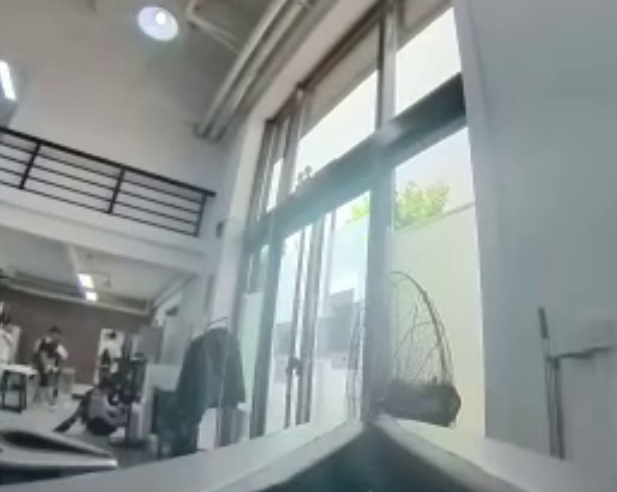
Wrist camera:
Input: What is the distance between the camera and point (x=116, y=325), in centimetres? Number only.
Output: 515
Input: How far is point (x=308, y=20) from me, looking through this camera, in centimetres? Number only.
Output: 391
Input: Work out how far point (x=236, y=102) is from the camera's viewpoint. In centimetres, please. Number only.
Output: 527
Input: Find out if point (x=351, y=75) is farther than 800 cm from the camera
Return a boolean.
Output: false
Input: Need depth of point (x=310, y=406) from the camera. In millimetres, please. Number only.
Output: 2613
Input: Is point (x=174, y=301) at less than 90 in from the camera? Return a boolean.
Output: false
